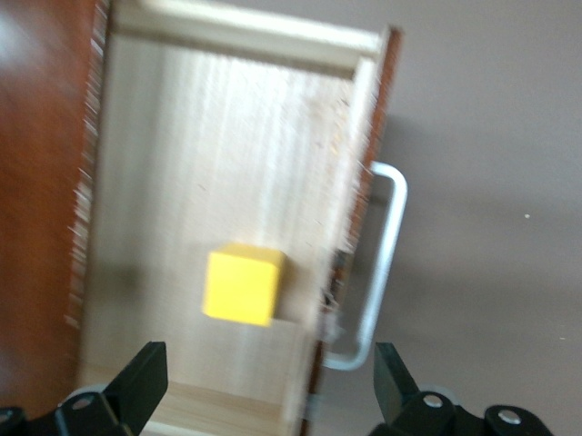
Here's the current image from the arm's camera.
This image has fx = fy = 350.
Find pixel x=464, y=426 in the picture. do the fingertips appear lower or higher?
In the picture, the fingertips appear higher than pixel x=464, y=426.
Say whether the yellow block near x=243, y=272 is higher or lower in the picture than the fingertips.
The yellow block near x=243, y=272 is higher in the picture.
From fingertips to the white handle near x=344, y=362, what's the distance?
Estimated at 13.5 cm.
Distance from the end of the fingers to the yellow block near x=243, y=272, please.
About 9.9 cm from the yellow block near x=243, y=272.
